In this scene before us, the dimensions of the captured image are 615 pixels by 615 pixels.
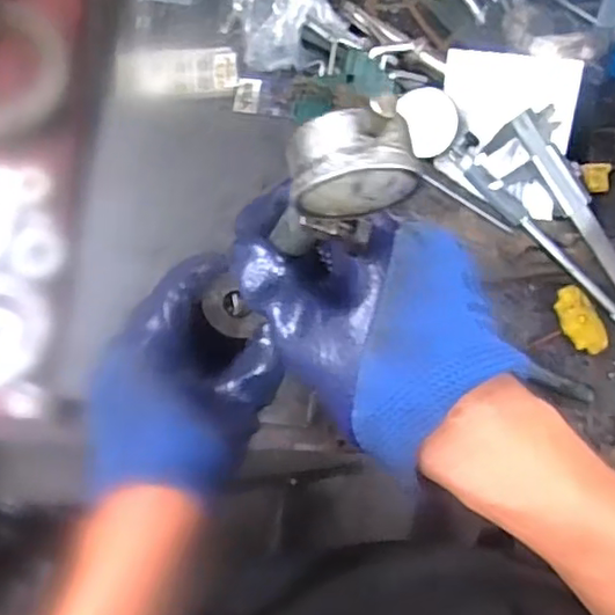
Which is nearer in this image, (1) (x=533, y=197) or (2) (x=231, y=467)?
(2) (x=231, y=467)

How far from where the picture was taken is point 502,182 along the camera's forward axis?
1.807 ft

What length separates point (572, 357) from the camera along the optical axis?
0.557 m

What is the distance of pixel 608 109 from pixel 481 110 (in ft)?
0.364

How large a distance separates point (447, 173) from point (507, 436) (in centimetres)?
36.1

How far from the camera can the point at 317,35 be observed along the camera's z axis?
0.608 m

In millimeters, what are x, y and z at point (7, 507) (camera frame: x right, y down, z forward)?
(-236, 159, 569)

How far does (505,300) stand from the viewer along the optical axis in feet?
1.843

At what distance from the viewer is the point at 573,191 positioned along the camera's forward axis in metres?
0.542

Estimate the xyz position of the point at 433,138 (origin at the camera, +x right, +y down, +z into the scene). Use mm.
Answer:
(102, -135, 573)

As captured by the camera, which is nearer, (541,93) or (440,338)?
(440,338)

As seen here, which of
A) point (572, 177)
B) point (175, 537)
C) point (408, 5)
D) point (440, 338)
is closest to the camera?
point (440, 338)

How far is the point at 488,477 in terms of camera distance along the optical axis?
262 mm

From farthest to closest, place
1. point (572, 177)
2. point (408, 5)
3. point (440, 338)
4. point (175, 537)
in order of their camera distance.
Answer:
point (408, 5) → point (572, 177) → point (175, 537) → point (440, 338)

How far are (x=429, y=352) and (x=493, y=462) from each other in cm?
4.9

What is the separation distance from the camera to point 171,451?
1.196 feet

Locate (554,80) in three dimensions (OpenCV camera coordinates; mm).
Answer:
(190, -174, 544)

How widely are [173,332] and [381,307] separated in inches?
5.99

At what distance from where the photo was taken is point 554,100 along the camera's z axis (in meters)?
0.544

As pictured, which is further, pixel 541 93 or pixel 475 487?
pixel 541 93

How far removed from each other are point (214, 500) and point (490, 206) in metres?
0.330

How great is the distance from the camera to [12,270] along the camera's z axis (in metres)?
0.596

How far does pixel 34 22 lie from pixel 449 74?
13.70 inches
